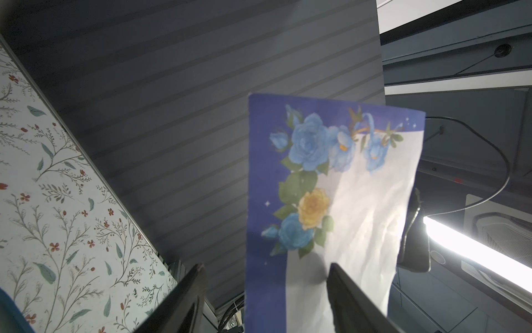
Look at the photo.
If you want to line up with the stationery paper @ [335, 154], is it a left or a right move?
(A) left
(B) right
(B) right

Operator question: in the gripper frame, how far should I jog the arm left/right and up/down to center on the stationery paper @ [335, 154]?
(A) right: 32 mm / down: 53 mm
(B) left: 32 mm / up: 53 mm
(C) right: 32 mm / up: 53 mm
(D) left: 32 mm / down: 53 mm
(C) right: 32 mm / up: 53 mm

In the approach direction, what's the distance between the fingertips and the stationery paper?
18 mm

